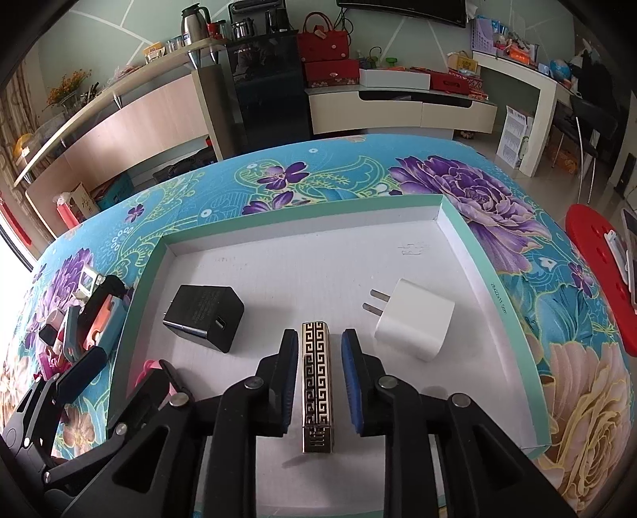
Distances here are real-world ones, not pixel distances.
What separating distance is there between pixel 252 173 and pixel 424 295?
0.276 meters

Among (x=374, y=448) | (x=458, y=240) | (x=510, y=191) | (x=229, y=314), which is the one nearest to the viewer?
(x=374, y=448)

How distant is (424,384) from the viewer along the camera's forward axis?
5.32 inches

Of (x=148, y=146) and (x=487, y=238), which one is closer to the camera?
(x=487, y=238)

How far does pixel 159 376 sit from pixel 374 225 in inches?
8.41

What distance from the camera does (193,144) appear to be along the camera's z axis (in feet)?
4.144

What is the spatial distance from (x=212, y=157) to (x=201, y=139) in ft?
0.986

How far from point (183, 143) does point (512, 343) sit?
159.2 centimetres

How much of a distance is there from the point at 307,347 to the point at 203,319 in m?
0.072

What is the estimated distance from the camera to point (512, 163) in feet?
3.570

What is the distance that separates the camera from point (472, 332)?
0.150 metres

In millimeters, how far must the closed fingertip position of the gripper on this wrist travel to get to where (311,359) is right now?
15

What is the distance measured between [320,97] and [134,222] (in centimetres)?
109.4

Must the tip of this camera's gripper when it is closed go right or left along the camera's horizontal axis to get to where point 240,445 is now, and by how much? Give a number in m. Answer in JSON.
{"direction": "left", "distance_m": 0.021}

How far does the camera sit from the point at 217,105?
826mm

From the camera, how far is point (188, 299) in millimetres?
165

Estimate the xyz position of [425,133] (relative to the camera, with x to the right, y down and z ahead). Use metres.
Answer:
(0.685, -0.886, 1.244)

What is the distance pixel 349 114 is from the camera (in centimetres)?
107.5

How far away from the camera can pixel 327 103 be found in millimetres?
1012

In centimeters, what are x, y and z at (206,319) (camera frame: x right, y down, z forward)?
(-7.4, 3.0, 14.9)

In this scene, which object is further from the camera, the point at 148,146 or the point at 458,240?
the point at 148,146

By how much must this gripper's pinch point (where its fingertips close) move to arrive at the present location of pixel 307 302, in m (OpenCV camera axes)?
(-0.008, -0.015, 0.056)

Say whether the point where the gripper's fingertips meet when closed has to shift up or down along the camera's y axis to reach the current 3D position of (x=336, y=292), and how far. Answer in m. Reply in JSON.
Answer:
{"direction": "up", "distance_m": 0.022}

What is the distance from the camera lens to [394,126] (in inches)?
45.52

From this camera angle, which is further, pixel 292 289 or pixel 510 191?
pixel 510 191

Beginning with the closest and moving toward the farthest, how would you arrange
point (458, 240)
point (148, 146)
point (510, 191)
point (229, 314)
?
point (229, 314), point (458, 240), point (510, 191), point (148, 146)

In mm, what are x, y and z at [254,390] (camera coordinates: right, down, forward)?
(-21, 39, 73)
